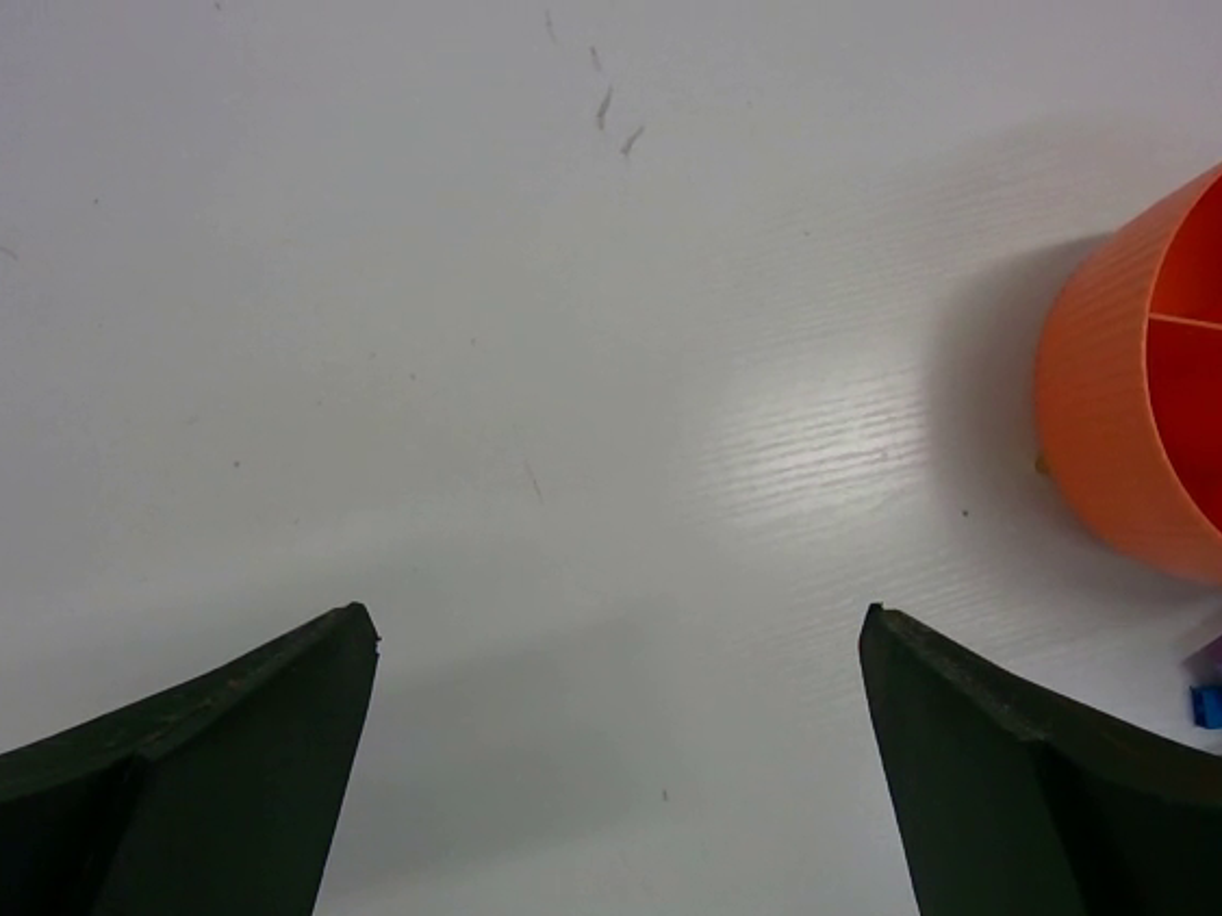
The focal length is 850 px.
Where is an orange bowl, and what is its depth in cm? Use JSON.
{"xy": [1177, 493], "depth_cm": 25.3}
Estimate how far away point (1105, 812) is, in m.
0.071
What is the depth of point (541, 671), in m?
0.335
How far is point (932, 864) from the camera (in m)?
0.116
